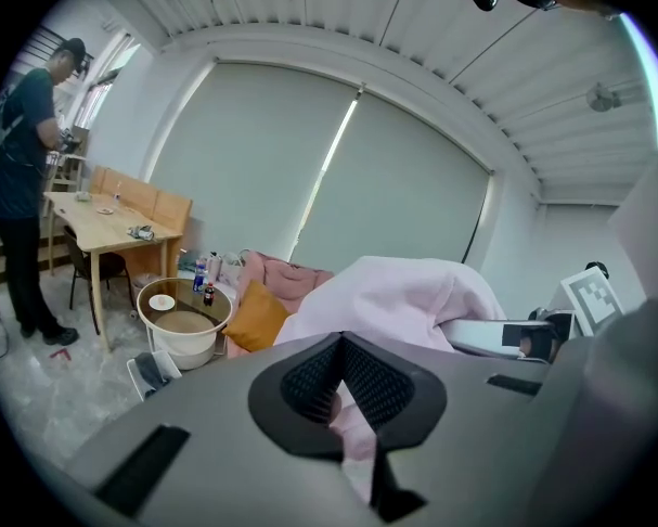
The camera sees point (x=321, y=153) at a depth of 4.0 feet.
The camera sees point (x=196, y=197) at a depth of 4.0 feet.
The camera sees point (x=353, y=162) at a depth of 4.0 feet.
